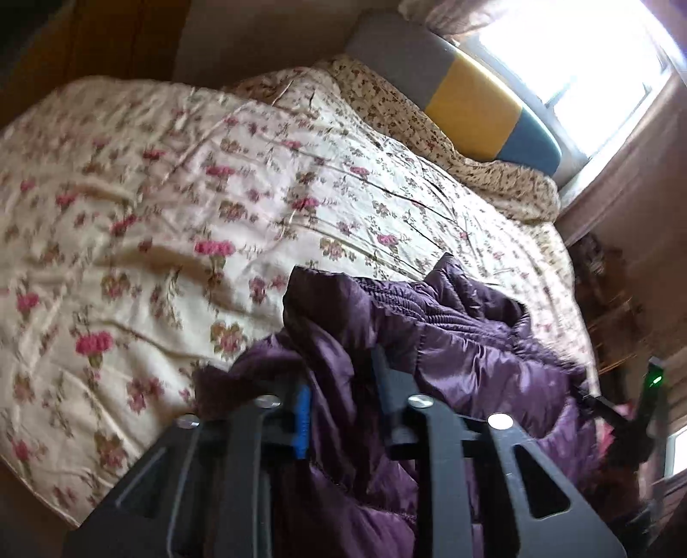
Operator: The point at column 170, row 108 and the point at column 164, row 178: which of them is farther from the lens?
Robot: the point at column 170, row 108
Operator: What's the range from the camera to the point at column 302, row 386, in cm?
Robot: ~8.8 centimetres
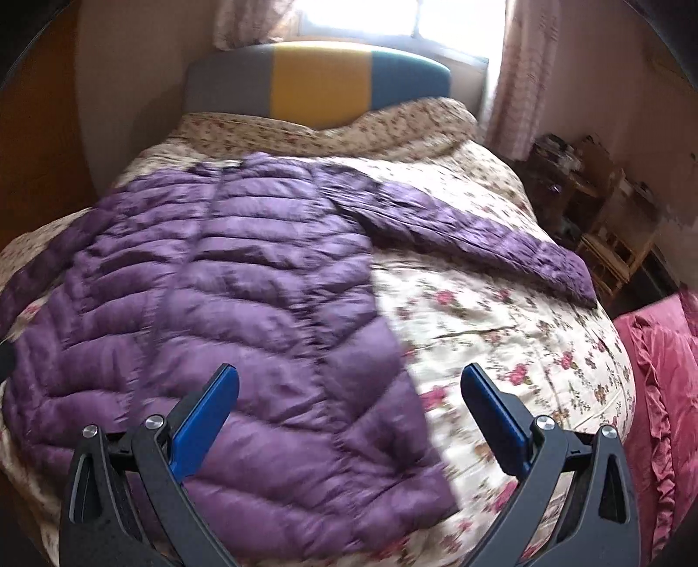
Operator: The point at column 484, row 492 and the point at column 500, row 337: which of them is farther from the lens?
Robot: the point at column 500, row 337
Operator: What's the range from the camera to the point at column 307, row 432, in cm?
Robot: ~16.4 centimetres
